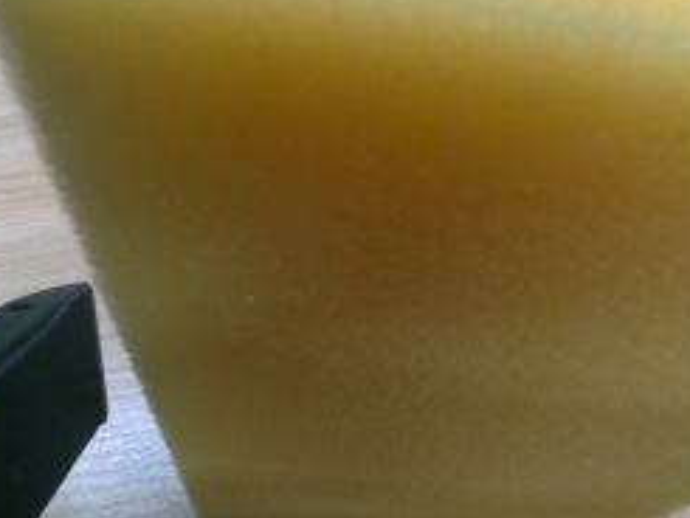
Tell me the distance from the viewpoint to point x=449, y=1. Answer in millimetres. Return JSON. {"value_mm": 29}
In terms of distance to the camera, which is greater: point x=567, y=99 or point x=429, y=426? Return JSON. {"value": "point x=429, y=426"}
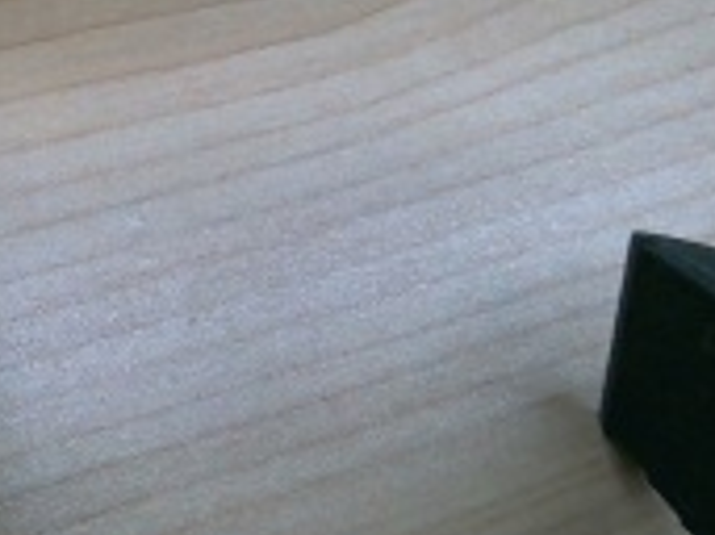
Tell me the distance from the viewpoint to point x=77, y=436. Answer in millimetres. Return JSON. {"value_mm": 99}
